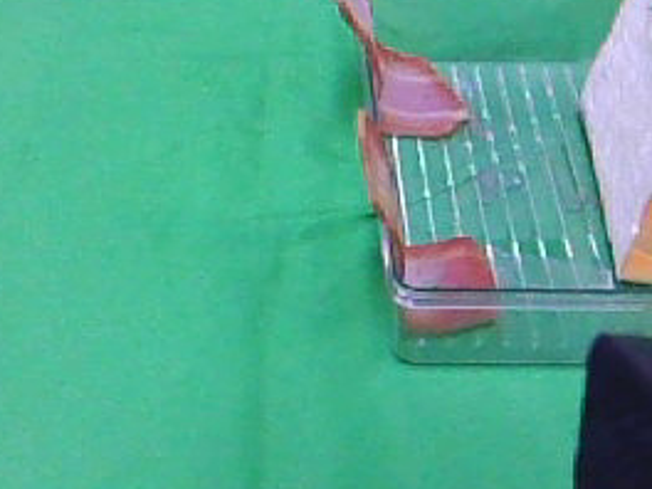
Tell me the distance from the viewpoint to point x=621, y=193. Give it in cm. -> 50.5 centimeters
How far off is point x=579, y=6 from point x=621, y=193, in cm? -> 11.4 centimeters
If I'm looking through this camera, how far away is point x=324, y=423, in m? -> 0.457 meters
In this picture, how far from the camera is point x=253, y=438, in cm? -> 45.0 centimeters
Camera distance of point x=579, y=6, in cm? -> 57.4 centimeters
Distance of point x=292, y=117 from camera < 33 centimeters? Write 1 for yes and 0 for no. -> 0
